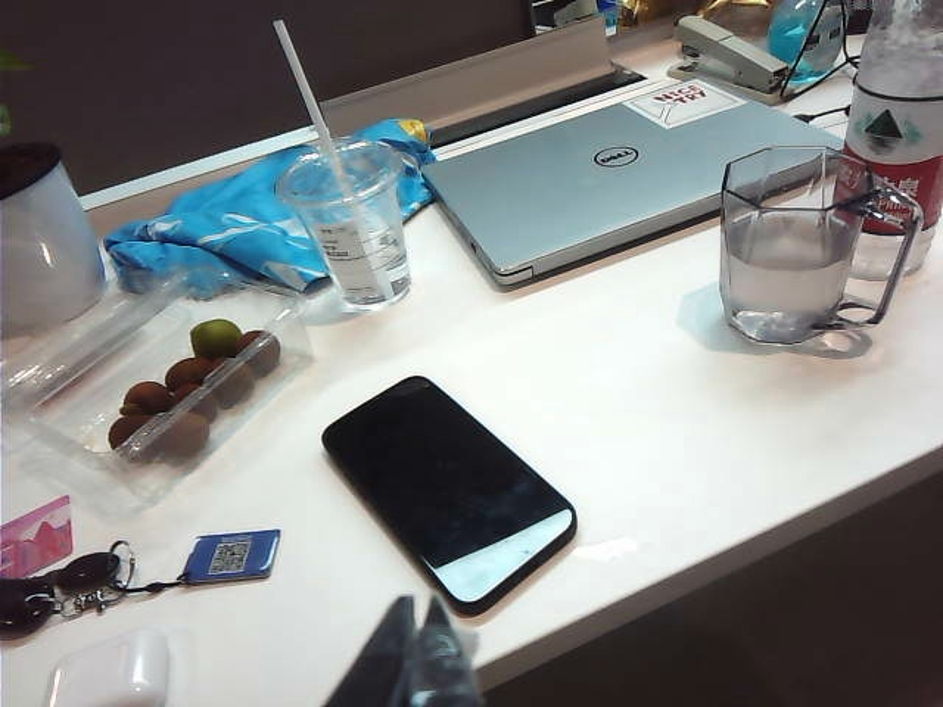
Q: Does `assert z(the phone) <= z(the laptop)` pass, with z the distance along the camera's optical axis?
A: yes
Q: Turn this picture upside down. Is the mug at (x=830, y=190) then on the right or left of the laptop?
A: left
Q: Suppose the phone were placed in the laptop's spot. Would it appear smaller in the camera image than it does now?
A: yes
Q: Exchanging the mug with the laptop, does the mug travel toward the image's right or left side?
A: left
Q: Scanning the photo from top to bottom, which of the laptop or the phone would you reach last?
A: the phone
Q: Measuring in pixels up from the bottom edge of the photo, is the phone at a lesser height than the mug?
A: yes
